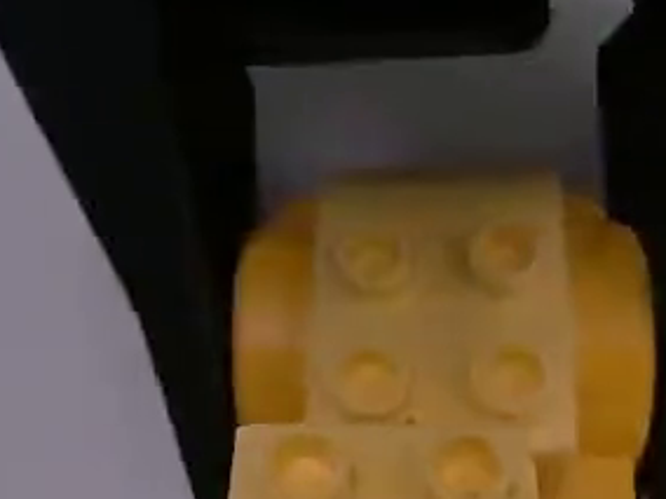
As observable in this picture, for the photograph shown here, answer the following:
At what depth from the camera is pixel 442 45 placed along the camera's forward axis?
15.2 cm

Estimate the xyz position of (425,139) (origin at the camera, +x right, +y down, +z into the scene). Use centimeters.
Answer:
(1.7, -2.0, 17.3)

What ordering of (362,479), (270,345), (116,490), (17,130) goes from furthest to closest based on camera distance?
1. (17,130)
2. (116,490)
3. (270,345)
4. (362,479)

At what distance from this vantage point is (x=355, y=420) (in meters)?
0.105

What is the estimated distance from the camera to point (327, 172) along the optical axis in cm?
17.2

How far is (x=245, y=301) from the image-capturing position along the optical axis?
117 millimetres

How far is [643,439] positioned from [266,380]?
4.8 centimetres

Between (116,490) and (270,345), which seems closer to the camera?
(270,345)

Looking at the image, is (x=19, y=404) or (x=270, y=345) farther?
(x=19, y=404)

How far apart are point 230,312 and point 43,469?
0.053m

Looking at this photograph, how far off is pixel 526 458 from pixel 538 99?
0.098m

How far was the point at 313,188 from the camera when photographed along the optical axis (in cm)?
17.1

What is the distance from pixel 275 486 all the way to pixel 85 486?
0.215 ft

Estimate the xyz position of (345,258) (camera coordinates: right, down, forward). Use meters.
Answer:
(0.002, 0.001, 0.115)

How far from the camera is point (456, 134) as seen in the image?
173mm

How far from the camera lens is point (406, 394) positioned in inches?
4.14

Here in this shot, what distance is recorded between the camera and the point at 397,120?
176 mm

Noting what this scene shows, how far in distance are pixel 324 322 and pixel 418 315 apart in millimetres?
11

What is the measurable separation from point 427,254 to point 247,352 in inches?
1.01

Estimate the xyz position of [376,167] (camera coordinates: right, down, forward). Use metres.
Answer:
(0.008, -0.015, 0.171)

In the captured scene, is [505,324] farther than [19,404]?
No

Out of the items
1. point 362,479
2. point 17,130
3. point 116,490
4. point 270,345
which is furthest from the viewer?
point 17,130

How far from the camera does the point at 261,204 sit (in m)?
0.171
